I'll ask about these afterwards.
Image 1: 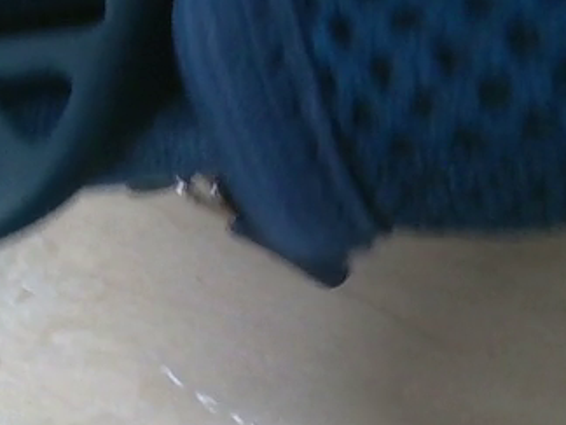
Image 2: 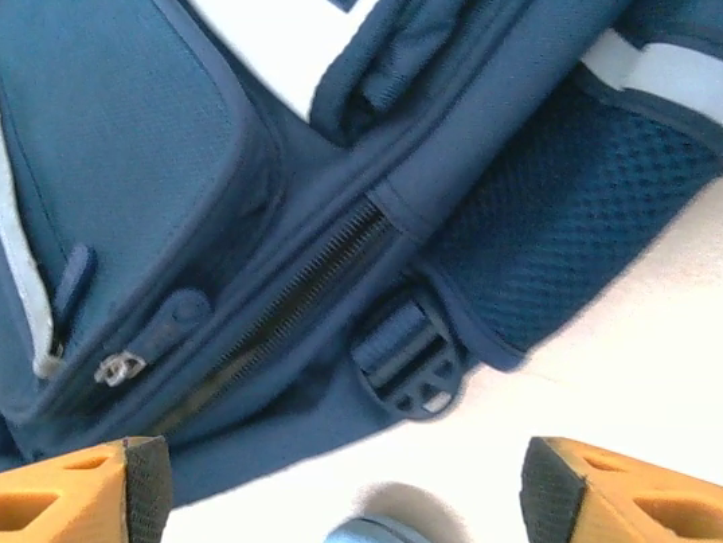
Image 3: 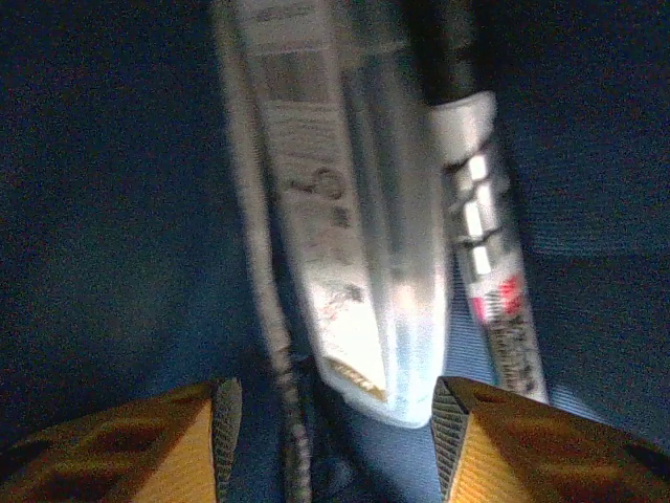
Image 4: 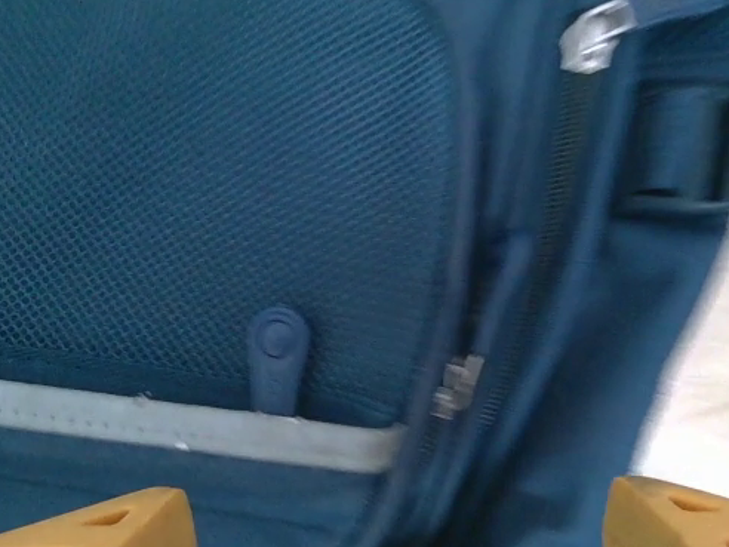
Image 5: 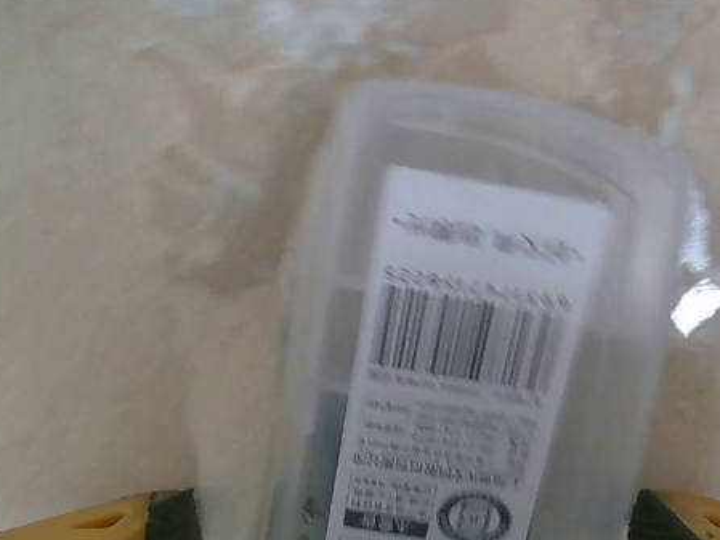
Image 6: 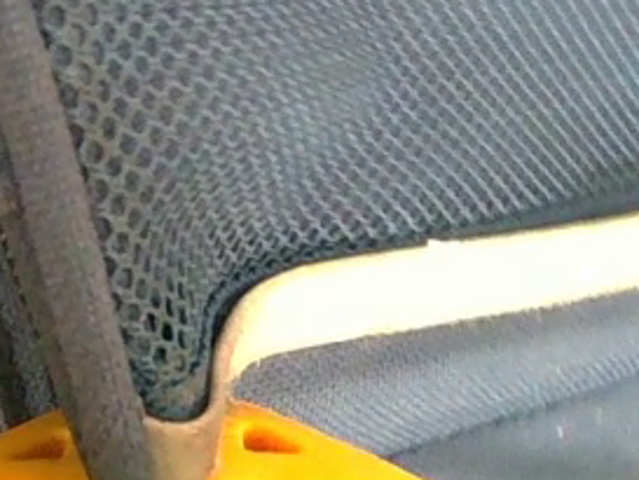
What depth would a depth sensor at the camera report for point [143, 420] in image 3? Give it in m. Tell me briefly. Along the camera's viewing axis, point [143, 420] in image 3 is 0.072 m out.
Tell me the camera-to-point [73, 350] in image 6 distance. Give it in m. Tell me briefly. From where the picture was taken, point [73, 350] in image 6 is about 0.072 m away.
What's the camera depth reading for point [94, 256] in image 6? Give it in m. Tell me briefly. Along the camera's viewing axis, point [94, 256] in image 6 is 0.071 m out.
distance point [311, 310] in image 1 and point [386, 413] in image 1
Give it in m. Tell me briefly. The estimated distance from point [386, 413] in image 1 to point [311, 310] in image 1 is 0.023 m.
